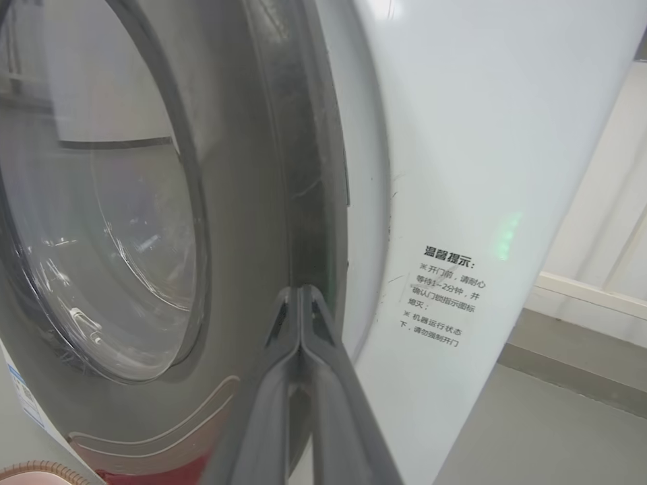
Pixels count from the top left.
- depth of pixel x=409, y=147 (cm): 17
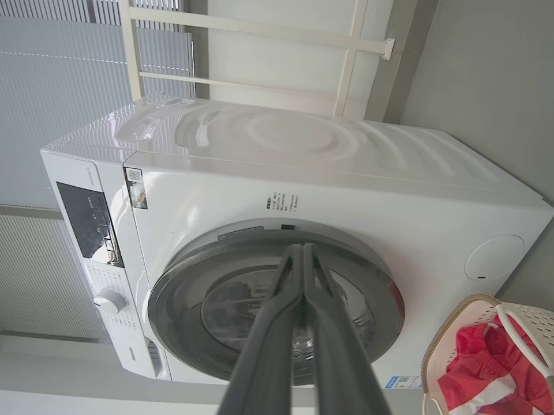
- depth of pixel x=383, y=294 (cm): 45
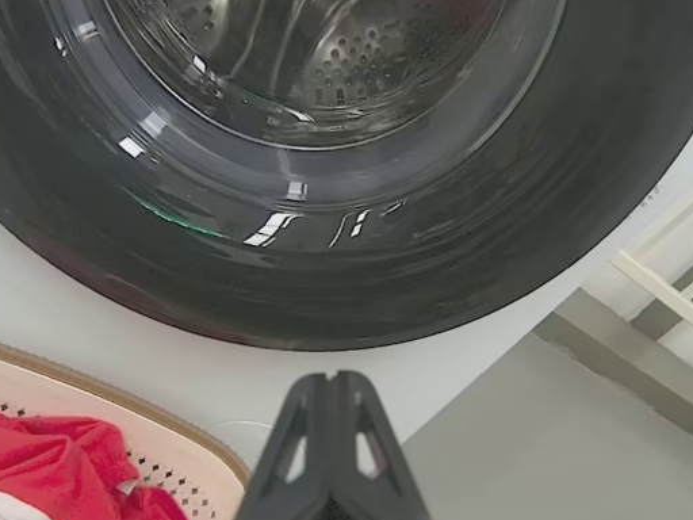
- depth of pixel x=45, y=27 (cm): 41
